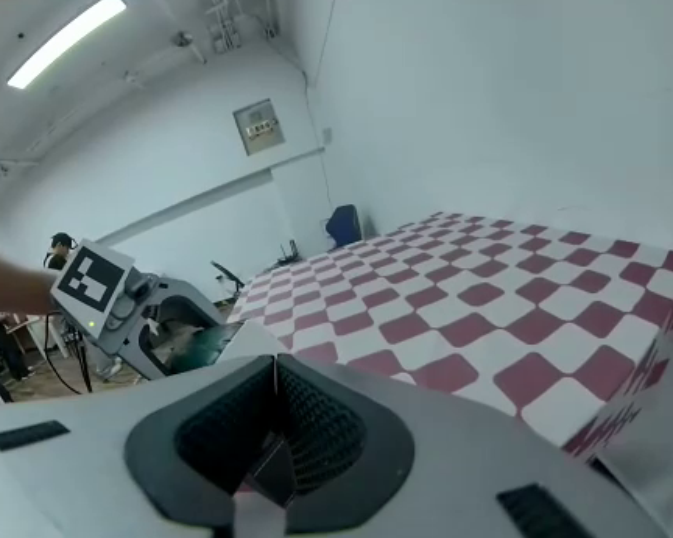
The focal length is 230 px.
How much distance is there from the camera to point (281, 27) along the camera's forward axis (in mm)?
1825

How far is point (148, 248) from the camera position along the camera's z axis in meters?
2.44

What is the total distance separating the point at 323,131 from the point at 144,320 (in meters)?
2.69

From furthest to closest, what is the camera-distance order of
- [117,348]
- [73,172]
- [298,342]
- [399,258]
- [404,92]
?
[73,172] > [404,92] > [399,258] > [298,342] > [117,348]

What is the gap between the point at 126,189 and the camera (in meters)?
2.10

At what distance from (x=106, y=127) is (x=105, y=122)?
0.08 meters

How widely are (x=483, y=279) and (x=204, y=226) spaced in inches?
111.60

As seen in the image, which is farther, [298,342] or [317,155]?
[317,155]

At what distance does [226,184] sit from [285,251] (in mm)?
1097

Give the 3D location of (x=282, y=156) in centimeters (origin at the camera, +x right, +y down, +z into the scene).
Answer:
(-58.0, -129.1, 246.2)

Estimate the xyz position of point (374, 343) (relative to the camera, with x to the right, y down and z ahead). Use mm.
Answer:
(73, 139, 445)

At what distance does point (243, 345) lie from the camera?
207 mm

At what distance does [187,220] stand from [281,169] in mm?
1333

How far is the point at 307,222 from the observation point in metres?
2.76

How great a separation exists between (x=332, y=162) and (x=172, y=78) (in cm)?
228.3

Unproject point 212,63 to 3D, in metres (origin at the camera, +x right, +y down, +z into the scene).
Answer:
(-1.345, -2.454, 1.904)

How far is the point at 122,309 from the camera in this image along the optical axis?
177 millimetres

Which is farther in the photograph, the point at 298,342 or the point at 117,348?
the point at 298,342

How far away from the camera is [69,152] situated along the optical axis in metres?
1.67

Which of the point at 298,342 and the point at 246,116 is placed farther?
the point at 246,116

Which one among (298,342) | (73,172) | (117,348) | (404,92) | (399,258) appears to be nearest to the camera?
(117,348)

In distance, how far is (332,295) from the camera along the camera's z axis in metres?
0.68

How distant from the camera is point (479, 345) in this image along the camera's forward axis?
1.189ft
